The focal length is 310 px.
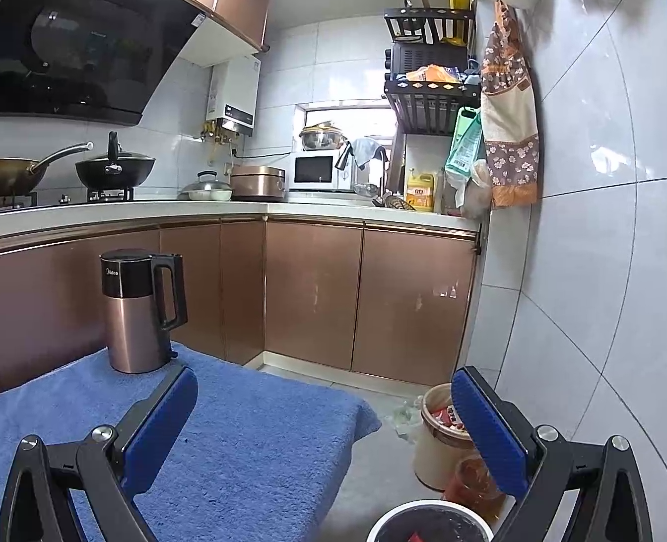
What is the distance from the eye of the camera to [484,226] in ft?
3.051

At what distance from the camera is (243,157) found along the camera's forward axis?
1.891 m

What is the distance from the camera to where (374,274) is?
1.203 metres

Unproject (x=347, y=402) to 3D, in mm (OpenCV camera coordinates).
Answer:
(25, 230, 502)

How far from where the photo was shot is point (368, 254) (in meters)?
1.199

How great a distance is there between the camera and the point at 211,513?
0.788 ft

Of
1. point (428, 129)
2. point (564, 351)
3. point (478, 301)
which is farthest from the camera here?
point (428, 129)

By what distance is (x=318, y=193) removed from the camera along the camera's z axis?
1772 mm

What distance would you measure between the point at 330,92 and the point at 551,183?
1.487m

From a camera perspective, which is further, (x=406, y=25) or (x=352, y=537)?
(x=406, y=25)

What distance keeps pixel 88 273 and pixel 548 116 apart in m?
1.247

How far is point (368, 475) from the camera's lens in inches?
31.81

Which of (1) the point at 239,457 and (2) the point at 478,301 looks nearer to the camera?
(1) the point at 239,457

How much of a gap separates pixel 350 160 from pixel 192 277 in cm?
99.6

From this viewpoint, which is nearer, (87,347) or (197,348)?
(87,347)

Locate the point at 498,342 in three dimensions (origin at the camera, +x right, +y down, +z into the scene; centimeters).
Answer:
(56.8, 24.1, 91.8)

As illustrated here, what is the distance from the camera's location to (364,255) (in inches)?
47.40

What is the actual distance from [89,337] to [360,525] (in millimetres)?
863

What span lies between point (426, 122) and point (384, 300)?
3.015 ft

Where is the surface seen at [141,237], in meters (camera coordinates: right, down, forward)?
(-0.522, -0.096, 0.710)

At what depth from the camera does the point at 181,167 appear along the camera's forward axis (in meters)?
1.432

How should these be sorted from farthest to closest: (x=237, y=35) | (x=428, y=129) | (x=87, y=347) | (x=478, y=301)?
(x=428, y=129), (x=237, y=35), (x=478, y=301), (x=87, y=347)

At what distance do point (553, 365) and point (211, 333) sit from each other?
1.083 metres
